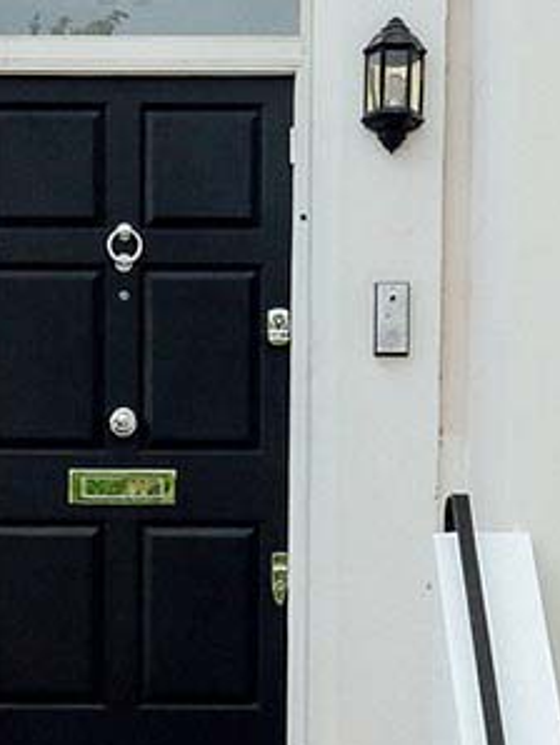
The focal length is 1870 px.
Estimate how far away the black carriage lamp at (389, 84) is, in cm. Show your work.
Edge pixels: (396, 17), (391, 152)
Real size ≈ 36.8 cm
Size in the image = sqrt((396 - 391)^2 + (152 - 17)^2) = 135 px
Distance from the camera = focal length * real size / size in the image = 1870 * 36.8 / 135 = 509.7 cm
